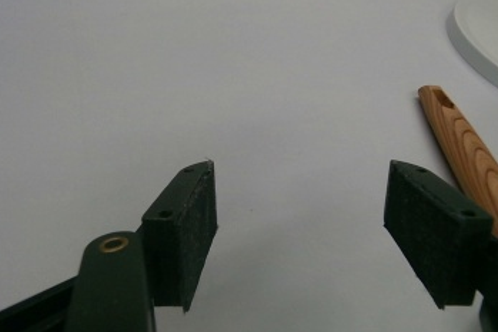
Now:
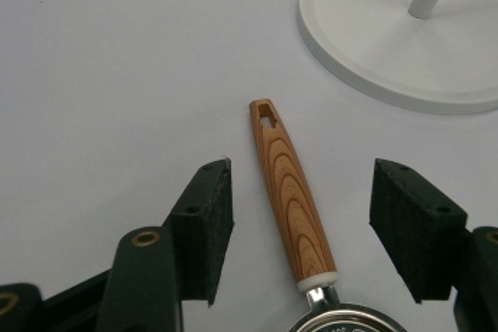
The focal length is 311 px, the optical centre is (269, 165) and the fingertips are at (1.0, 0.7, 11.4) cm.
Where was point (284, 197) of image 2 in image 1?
[480, 167]
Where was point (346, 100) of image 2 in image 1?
out of view
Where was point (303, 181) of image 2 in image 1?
[493, 158]
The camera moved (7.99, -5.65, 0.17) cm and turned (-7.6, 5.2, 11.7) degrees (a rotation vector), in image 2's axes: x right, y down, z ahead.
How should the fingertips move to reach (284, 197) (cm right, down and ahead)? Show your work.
In image 1: (480, 167)
Lens distortion: small
Without the rotation = (480, 167) rotated by (7.6, -5.2, -11.7) degrees = (436, 88)
Disparity in x = 436 − 284 = 152 px
Pixels from centre = 436 − 269 = 167 px
Depth = (focal length × move right − pixels from centre × move ahead) / disparity = (311 × 7.99 − 167 × 0.17) / 152 = (2484.89 − 28.39) / 152 = 2456.5 / 152 = 16.2 cm
Right of the camera = (x − centre x) × depth / focal length = (284 − 269) × 16.2 / 311 = 0.8 cm
Down from the camera = (y − centre y) × depth / focal length = (197 − 165) × 16.2 / 311 = 1.7 cm
Offset = (right, down, depth) − fingertips = (0.8, 1.7, 16.2) − (1.0, 0.7, 11.4) = (-0.2, 1.0, 4.8) cm
Would the fingertips close on that exact spot? no
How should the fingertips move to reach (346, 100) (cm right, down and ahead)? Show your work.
In image 1: out of view, so can't triangulate
Depth by eye ≈ 22.0 cm
Right of the camera = (x − centre x) × depth / focal length = (346 − 269) × 22.0 / 311 = 5.4 cm
Down from the camera = (y − centre y) × depth / focal length = (100 − 165) × 22.0 / 311 = -4.6 cm
Offset = (right, down, depth) − fingertips = (5.4, -4.6, 22.0) − (1.0, 0.7, 11.4) = (4.4, -5.3, 10.6) cm
Would the fingertips close on that exact spot? no
